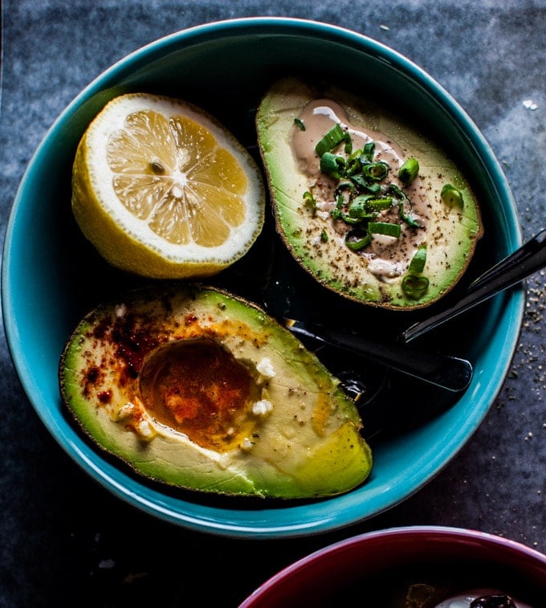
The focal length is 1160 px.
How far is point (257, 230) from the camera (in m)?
0.38
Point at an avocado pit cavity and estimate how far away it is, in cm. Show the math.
Pixel: (200, 392)
Endpoints: (147, 358), (253, 426)
Size in pixels = √((253 − 147)² + (426 − 358)²) = 126 px
Physical size ≈ 4.0 cm
Distance from the camera = focal length × physical size ÷ size in pixels = 1160 × 4.0 ÷ 126 = 36.8 cm
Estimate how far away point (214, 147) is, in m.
0.38
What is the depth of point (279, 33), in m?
0.36
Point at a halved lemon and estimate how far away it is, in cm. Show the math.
Pixel: (165, 189)
Endpoints: (85, 132), (249, 247)
Size in pixels = √((249 − 85)² + (247 − 132)²) = 200 px
Physical size ≈ 6.3 cm
Distance from the camera = focal length × physical size ÷ size in pixels = 1160 × 6.3 ÷ 200 = 36.5 cm
